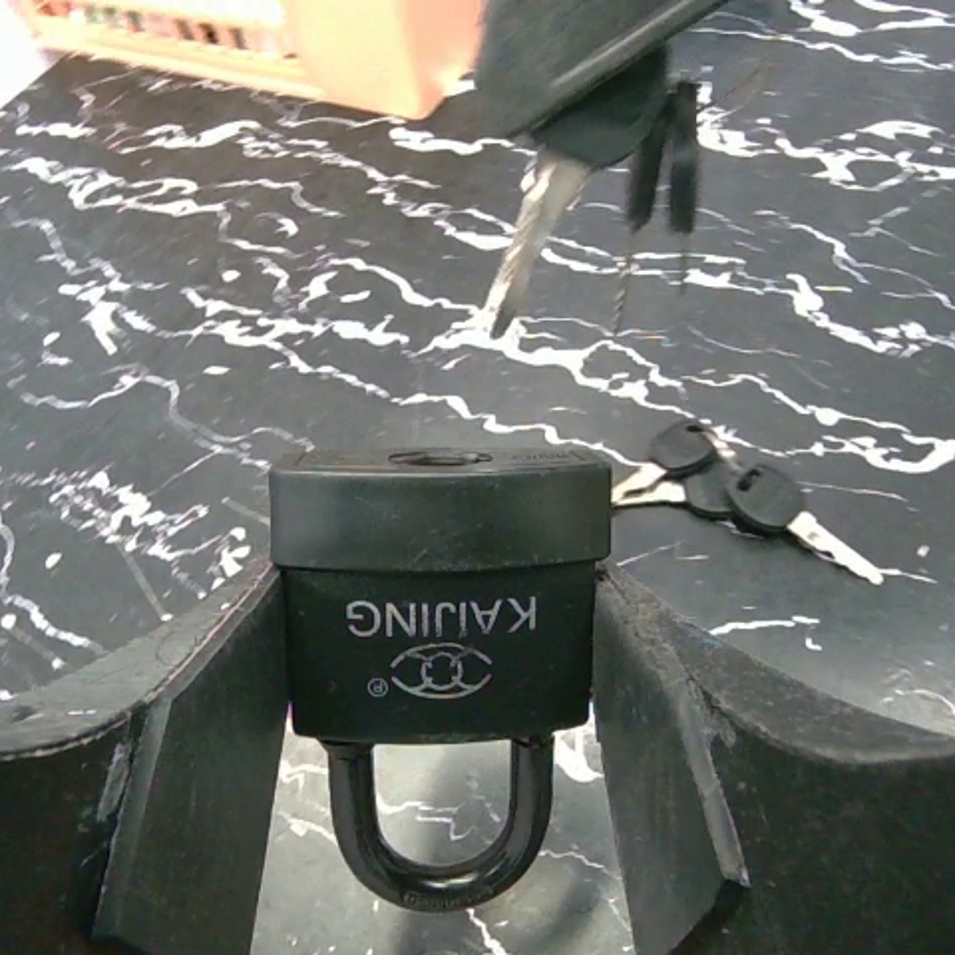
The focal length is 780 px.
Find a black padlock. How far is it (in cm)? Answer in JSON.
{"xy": [436, 568], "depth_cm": 12.3}
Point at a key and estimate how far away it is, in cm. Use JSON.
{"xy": [768, 502], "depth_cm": 25.4}
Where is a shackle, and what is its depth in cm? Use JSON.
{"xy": [418, 886], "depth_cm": 14.8}
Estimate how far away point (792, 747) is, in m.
0.063
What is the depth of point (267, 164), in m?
0.416
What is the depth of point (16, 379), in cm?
35.8
